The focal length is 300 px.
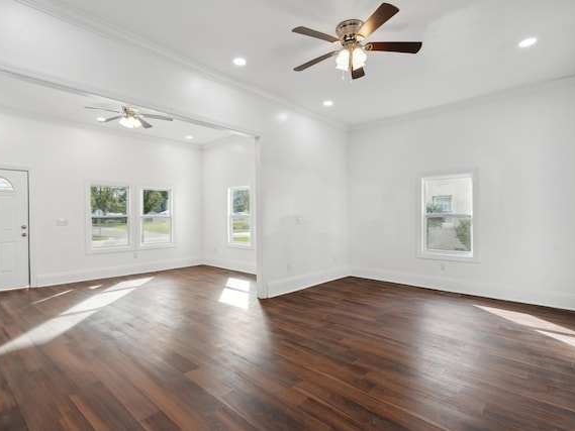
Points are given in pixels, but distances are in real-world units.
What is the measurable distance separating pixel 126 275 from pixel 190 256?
1645mm

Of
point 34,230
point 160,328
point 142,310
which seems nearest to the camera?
point 160,328

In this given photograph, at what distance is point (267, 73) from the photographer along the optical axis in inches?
161

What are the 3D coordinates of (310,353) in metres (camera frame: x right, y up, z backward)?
(0.22, -1.32, -2.87)

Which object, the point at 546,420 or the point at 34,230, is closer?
the point at 546,420

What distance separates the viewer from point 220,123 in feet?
13.4

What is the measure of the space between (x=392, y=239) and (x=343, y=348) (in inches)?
136

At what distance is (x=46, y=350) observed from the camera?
2.88 meters

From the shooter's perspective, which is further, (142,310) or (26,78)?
(142,310)

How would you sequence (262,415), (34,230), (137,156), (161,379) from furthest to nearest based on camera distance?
(137,156), (34,230), (161,379), (262,415)

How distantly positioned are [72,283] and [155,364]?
431 cm

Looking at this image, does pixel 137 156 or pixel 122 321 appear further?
pixel 137 156

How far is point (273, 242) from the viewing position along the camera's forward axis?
4.89m

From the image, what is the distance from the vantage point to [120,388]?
2.26 m

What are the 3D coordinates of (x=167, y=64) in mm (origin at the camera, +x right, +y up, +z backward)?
(-1418, 1784, -3502)

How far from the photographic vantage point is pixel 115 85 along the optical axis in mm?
3060

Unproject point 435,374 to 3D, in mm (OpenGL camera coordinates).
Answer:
(1206, -1309, -2506)

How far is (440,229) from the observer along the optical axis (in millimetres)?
5541

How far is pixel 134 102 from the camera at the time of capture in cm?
320

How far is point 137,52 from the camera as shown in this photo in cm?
325

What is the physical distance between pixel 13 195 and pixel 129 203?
6.58 ft

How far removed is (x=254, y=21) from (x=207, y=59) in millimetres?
925

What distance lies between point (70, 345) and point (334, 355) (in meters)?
2.65
